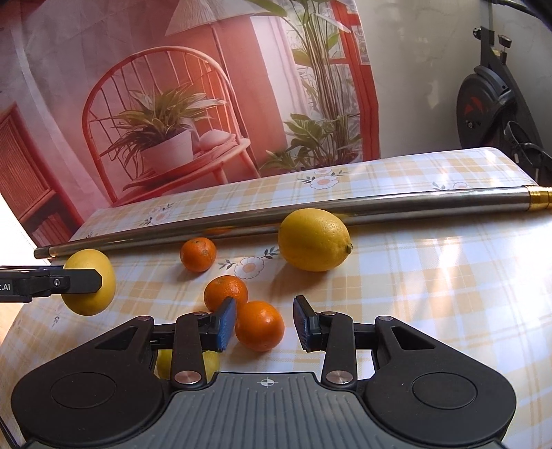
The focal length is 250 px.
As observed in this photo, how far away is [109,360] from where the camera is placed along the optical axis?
0.06m

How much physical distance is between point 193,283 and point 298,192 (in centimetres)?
19.2

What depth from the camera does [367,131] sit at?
34.40 inches

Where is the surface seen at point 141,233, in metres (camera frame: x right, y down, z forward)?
(-0.181, -0.011, 0.354)

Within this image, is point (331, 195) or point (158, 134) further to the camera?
point (158, 134)

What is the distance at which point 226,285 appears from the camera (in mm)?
221

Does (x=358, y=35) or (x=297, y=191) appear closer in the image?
(x=297, y=191)

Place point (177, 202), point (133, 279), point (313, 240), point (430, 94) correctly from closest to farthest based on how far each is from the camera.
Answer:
point (313, 240), point (133, 279), point (177, 202), point (430, 94)

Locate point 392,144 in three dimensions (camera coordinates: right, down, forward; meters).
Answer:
(0.719, -0.546, 1.247)

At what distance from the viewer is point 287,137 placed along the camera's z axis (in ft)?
2.57

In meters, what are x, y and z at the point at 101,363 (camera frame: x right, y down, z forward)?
(-0.045, 0.034, 0.055)

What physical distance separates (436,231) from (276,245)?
179 millimetres

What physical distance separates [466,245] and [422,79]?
131.1 centimetres

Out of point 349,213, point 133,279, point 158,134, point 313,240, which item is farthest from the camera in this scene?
point 158,134

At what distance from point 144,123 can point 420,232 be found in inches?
26.60

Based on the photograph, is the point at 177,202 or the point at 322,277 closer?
the point at 322,277

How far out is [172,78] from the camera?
0.55 meters

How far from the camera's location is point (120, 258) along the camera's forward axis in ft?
1.22

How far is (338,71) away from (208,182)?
57.3 centimetres

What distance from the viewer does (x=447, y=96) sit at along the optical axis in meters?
0.97

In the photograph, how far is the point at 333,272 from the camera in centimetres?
23.7

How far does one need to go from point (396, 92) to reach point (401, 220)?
4.045 feet

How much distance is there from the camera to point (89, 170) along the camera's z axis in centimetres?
59.1
